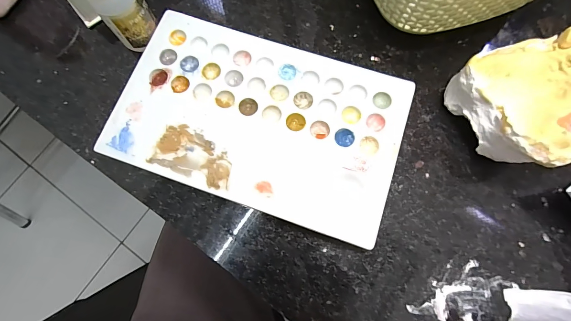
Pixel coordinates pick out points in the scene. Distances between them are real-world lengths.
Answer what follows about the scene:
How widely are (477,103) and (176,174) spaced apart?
0.158 meters

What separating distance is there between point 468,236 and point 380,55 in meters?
0.113

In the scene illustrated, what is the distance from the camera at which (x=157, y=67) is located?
0.555 feet

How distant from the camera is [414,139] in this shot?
0.173m

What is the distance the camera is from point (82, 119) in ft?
0.570

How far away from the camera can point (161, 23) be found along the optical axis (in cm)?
17.4

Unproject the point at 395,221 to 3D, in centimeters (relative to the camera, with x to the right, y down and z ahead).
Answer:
(5.8, 3.2, 16.4)

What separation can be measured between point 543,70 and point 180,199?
0.644ft

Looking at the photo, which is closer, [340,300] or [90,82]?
[340,300]

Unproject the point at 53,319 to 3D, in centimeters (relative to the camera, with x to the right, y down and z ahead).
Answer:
(-34.7, 23.7, 45.1)

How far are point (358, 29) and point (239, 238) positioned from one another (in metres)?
0.144

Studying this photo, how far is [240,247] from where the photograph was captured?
0.160 m

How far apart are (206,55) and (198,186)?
0.076 meters

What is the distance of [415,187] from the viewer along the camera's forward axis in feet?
0.550

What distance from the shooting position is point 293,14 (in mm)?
189

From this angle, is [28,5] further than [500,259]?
Yes

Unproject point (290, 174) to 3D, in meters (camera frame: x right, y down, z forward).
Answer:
(0.002, 0.007, 0.158)

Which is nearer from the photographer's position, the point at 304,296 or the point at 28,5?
the point at 304,296

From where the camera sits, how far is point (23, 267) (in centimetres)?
87.0

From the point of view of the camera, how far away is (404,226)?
16.4 cm

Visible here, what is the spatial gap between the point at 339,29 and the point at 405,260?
5.49 inches
